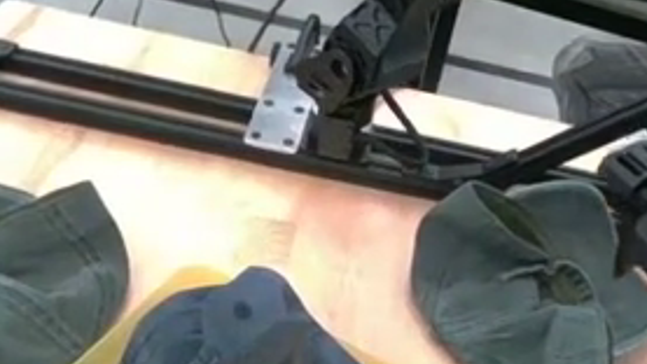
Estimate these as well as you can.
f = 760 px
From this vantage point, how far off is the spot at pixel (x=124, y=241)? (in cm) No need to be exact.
63
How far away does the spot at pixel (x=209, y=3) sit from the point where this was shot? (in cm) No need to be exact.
269
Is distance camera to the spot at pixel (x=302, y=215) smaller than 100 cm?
yes
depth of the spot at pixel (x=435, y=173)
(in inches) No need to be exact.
28
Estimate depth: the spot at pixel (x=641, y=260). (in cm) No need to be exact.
45
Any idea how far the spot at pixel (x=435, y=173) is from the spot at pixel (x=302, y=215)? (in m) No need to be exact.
0.14
